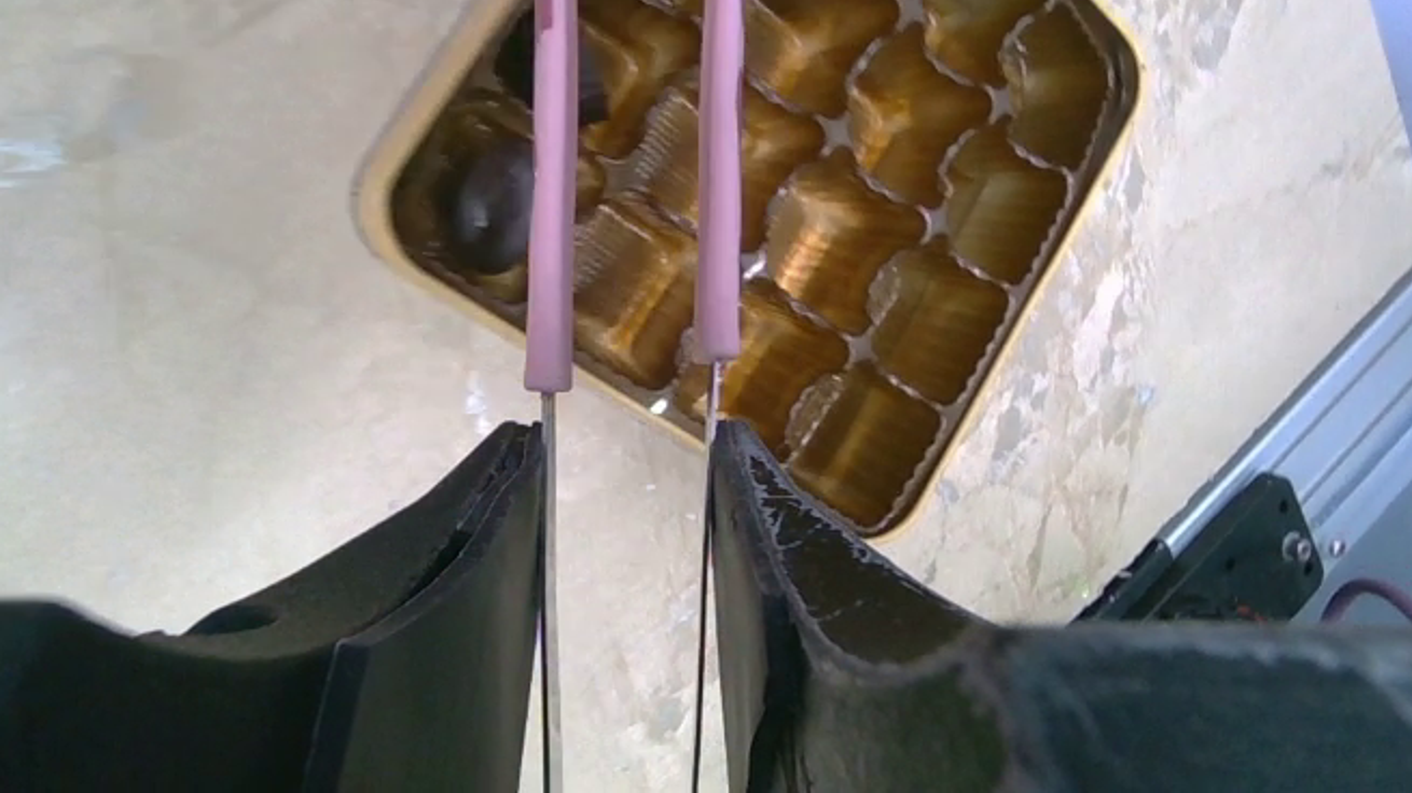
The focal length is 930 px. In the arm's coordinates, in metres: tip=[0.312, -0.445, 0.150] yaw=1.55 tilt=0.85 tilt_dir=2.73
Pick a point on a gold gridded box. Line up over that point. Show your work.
Gold gridded box: at (940, 93)
Spot straight below the gripper: (461, 343)
Offset right in the image ~ 0.131 m
Offset up in the image ~ 0.075 m
Image right, in the arm's axes = (cos(yaw), sin(yaw)) = (cos(1.55), sin(1.55)) = (0.021, 1.000)
Image up, in the arm's axes = (-sin(yaw), cos(yaw)) = (-1.000, 0.021)
Move = offset right * image right + offset up * image up = 0.131 * (0.021, 1.000) + 0.075 * (-1.000, 0.021) = (-0.072, 0.133) m
Goal = tip + move = (0.312, -0.445) + (-0.072, 0.133) = (0.240, -0.312) m
Length of the move = sqrt((-0.072)**2 + 0.133**2) = 0.151 m
Already lined up (within 0.02 m)? 0.151 >= 0.02, so no
